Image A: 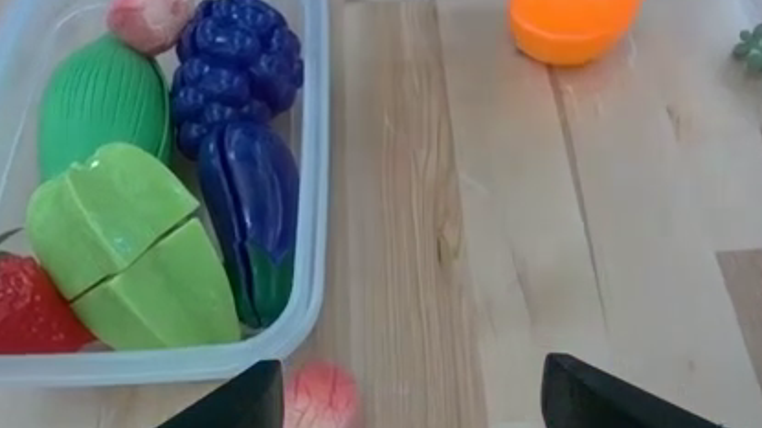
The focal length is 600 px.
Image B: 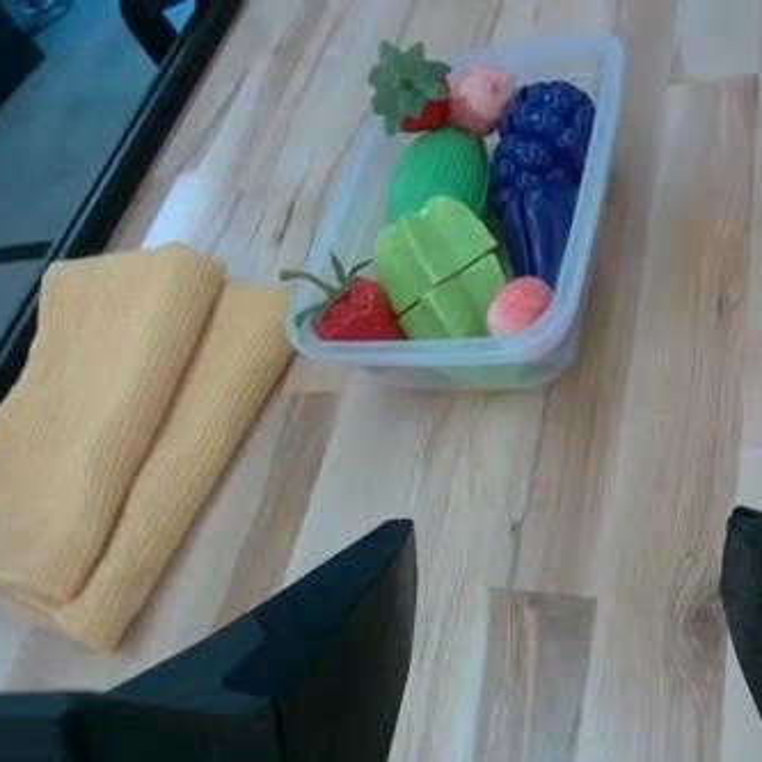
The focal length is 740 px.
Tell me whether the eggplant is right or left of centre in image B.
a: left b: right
b: right
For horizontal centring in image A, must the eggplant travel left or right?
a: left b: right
b: right
